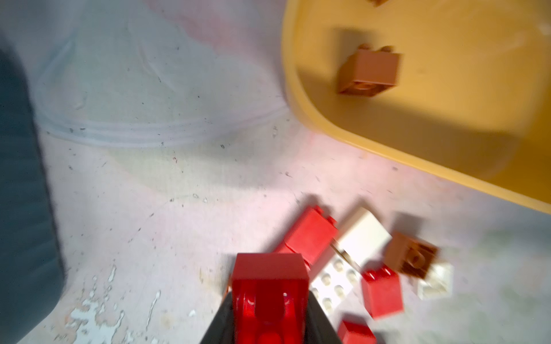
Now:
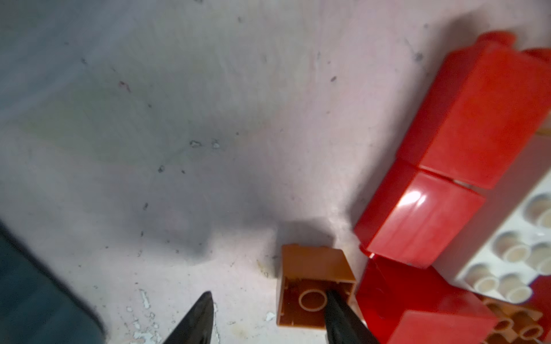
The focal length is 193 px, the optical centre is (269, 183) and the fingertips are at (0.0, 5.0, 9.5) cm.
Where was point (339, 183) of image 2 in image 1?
[256, 240]
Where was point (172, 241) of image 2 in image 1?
[155, 240]
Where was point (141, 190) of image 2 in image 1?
[154, 206]
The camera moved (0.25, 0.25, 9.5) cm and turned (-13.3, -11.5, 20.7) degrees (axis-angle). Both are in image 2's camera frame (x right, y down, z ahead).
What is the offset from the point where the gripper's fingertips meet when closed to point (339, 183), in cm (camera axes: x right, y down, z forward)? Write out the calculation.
Same point in image 1: (256, 240)
Lens distortion: small, but non-square pixels can throw off triangulation
Depth by eye: about 8.9 cm
Right of the camera = (x - centre x) * depth / focal length = (339 - 269) * 8.9 / 193 = 3.2 cm
Down from the camera = (y - centre y) * depth / focal length = (183 - 183) * 8.9 / 193 = 0.0 cm
From the fingertips = (right, down, depth) - fingertips = (3.2, 0.0, 8.9) - (0.0, 5.0, 9.5) = (3.2, -5.0, -0.6) cm
Between the fingers? no
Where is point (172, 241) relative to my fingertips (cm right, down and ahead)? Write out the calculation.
Same point in image 1: (155, 240)
Lens distortion: small
Corrected for the turn = (155, 240) rotated by (13.3, 11.5, -20.7) degrees = (222, 217)
Disparity in x = 222 - 172 = 50 px
Pixels from centre = 222 - 269 = -47 px
Depth = (focal length * move right - pixels from centre * move ahead) / disparity = (193 * 0.25 - (-47) * 9.5) / 50 = (48.25 - (-446.5)) / 50 = 494.75 / 50 = 9.9 cm
Right of the camera: about -4.9 cm
Down from the camera: about 2.8 cm
From the fingertips = (right, down, depth) - fingertips = (-4.9, 2.8, 9.9) - (0.0, 5.0, 9.5) = (-4.9, -2.2, 0.4) cm
Between the fingers? no
